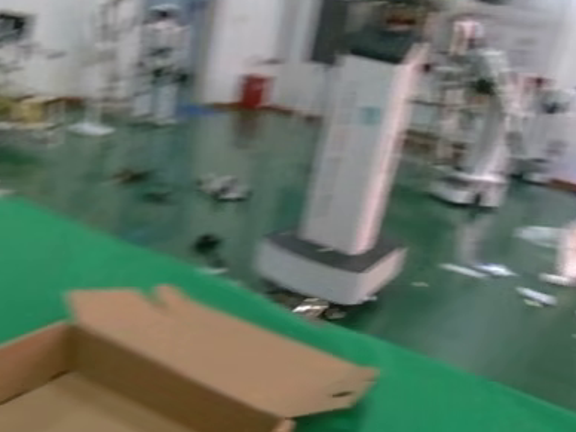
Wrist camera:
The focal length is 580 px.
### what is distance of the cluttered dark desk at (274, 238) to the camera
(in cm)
I can't find the cluttered dark desk in this picture.

### Point to an empty box, then give the depth in cm.
(79, 426), 49 cm

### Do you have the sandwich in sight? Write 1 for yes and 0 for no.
0

